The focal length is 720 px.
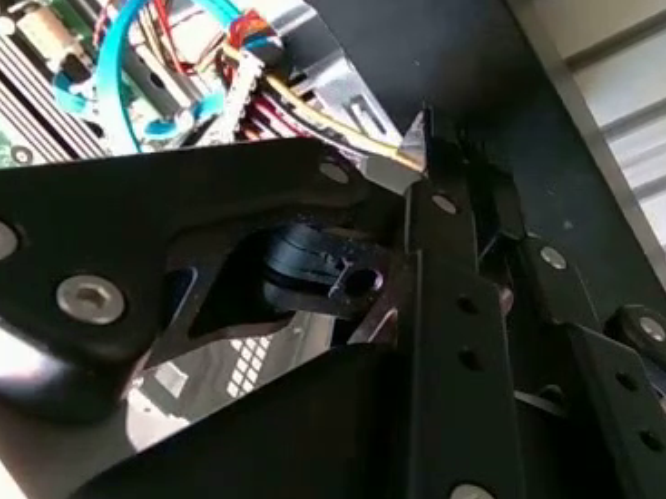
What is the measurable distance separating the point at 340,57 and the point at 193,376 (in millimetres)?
156

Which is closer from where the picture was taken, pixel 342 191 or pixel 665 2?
pixel 342 191

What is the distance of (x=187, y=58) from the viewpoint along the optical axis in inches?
13.59

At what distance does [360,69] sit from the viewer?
0.156 metres

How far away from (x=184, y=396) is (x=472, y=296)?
19.3 cm

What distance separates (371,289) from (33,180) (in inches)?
2.12

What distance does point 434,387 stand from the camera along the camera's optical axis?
0.249 feet

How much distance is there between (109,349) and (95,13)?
1.004ft

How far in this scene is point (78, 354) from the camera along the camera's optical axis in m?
0.070

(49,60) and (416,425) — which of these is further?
(49,60)

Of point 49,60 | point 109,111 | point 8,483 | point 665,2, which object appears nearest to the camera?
point 8,483

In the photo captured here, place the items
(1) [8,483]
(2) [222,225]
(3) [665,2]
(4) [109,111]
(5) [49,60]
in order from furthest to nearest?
(5) [49,60] → (3) [665,2] → (4) [109,111] → (2) [222,225] → (1) [8,483]

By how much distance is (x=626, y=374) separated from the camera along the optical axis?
93 mm

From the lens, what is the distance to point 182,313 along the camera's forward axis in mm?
99

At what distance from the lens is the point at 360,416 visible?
0.258 ft

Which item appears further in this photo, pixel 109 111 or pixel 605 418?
pixel 109 111

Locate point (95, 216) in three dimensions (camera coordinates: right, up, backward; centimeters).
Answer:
(-2.7, 0.4, -8.5)

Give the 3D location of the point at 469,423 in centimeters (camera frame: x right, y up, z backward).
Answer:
(1.4, -1.8, -7.3)

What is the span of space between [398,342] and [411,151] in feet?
0.240

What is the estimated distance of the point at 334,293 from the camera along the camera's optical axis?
0.115 metres

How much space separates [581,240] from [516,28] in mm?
56

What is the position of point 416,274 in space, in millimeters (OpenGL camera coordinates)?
(11, -3, -94)

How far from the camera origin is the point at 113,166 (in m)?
0.093
